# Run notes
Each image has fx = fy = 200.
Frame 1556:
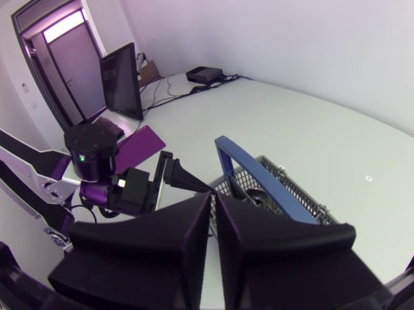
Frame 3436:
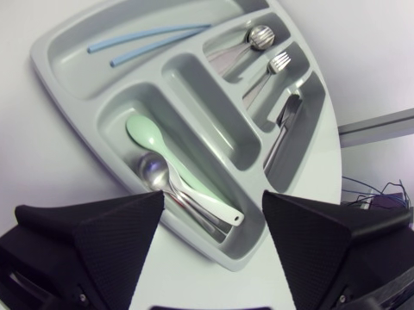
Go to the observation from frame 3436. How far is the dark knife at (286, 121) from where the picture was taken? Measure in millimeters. 298 mm.
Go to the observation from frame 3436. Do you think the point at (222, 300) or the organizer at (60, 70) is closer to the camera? The organizer at (60, 70).
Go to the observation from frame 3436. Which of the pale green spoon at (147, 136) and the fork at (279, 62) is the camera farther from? The fork.
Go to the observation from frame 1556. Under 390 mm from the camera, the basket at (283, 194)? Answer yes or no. Yes.
